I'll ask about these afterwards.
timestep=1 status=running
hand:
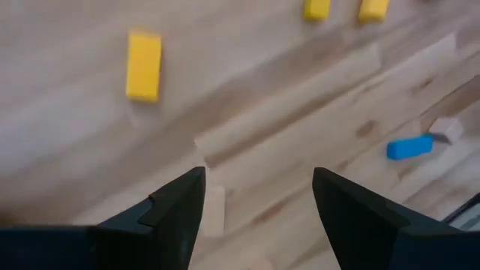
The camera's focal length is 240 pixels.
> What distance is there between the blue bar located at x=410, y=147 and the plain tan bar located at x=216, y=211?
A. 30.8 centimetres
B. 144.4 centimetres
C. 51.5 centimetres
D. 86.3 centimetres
A
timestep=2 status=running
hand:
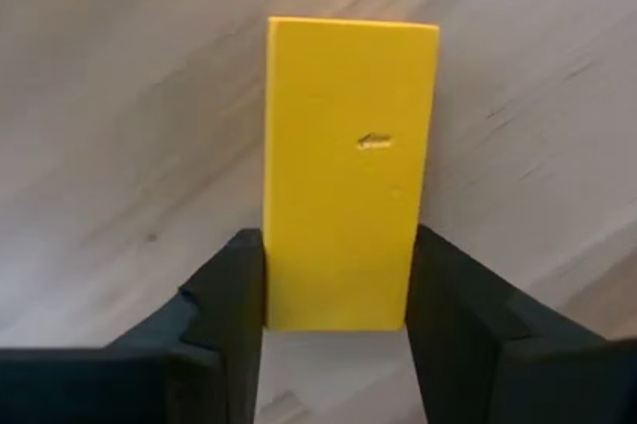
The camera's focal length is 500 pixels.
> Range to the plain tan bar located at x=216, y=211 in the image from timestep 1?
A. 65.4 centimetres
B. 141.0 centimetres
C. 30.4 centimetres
C
